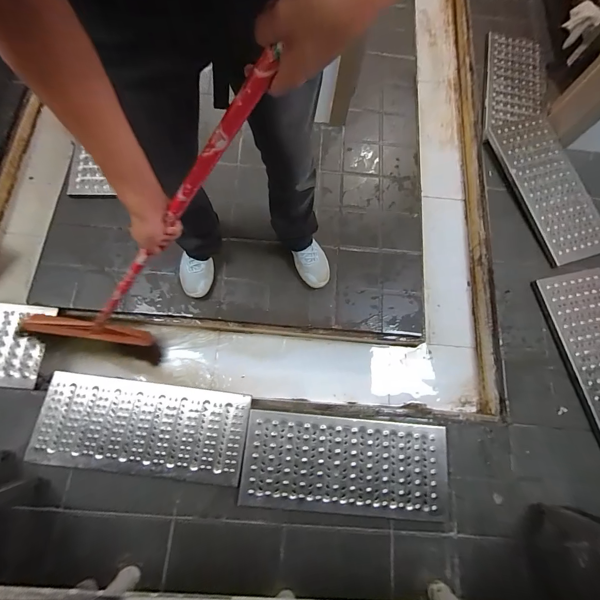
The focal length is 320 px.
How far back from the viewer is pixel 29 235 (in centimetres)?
113.3

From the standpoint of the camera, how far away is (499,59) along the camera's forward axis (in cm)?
131.3

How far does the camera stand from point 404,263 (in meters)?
1.07

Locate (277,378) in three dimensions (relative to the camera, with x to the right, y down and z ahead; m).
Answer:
(-0.076, 0.259, 1.054)

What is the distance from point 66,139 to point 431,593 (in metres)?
1.86

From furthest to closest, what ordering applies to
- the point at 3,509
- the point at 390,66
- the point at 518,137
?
1. the point at 390,66
2. the point at 518,137
3. the point at 3,509

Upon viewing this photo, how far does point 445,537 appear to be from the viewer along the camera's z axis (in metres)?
0.85

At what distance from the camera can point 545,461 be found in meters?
0.90

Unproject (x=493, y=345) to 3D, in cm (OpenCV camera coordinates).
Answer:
(62.4, 14.7, 102.6)

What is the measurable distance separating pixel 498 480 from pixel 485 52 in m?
1.63

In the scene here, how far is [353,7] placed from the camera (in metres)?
0.23

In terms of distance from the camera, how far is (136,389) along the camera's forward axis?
0.91 metres

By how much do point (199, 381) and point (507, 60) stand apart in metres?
1.74

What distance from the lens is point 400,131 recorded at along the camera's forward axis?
4.068 ft

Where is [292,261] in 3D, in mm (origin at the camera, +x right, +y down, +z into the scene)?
(-25, -128, 1045)

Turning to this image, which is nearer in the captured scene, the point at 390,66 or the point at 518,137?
the point at 518,137

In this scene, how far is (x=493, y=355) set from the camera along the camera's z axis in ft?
3.35

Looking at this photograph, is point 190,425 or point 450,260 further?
point 450,260

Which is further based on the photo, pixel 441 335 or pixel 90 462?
pixel 441 335

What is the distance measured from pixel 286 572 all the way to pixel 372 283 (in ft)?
2.70

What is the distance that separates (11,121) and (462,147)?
1699mm

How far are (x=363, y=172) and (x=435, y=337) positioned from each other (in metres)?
0.65

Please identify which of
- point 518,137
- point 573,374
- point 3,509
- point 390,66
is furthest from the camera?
point 390,66
